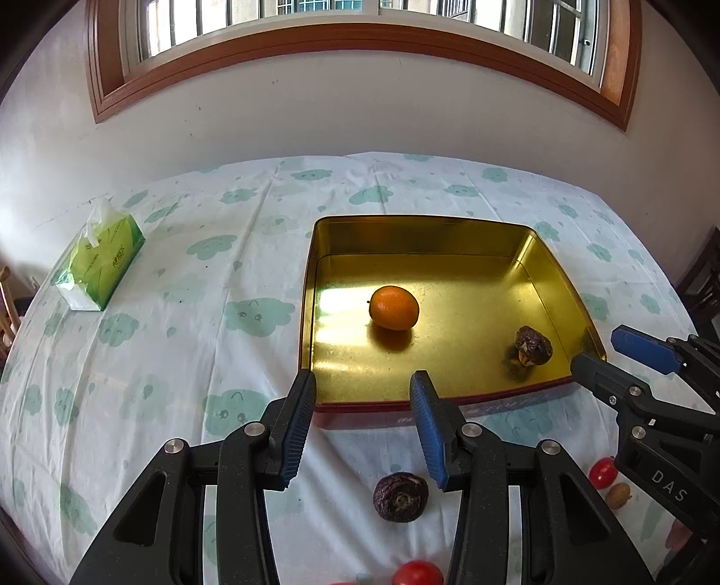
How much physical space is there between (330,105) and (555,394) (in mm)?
636

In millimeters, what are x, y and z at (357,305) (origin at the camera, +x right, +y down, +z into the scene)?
(-5, 0, 247)

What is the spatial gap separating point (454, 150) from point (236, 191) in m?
0.495

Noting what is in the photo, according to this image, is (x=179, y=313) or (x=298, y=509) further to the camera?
(x=179, y=313)

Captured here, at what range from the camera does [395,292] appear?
0.704ft

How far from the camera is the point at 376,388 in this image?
0.198 meters

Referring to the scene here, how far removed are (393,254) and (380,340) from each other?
0.105 meters

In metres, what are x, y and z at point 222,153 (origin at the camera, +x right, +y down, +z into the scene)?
(-0.342, -0.372, 0.542)

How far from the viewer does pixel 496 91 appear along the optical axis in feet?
1.441

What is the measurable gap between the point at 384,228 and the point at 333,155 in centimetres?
42.6

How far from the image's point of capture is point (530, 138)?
1.700 feet

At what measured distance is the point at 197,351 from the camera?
21.0 cm

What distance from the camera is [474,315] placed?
243 millimetres

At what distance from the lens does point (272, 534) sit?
12.6 cm

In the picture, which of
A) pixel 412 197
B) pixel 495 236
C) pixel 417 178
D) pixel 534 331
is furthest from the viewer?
pixel 417 178

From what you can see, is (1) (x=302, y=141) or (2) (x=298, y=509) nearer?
(2) (x=298, y=509)

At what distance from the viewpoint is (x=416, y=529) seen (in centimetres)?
13.2

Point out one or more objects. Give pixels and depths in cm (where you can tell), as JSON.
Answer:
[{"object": "gold tray", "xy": [562, 279], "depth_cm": 21.4}, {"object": "dried shiitake mushroom", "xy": [533, 345], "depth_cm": 19.1}, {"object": "orange", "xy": [393, 307], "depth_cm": 20.6}, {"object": "small tan fruit", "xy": [619, 495]}, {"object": "green tissue pack", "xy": [101, 263]}]
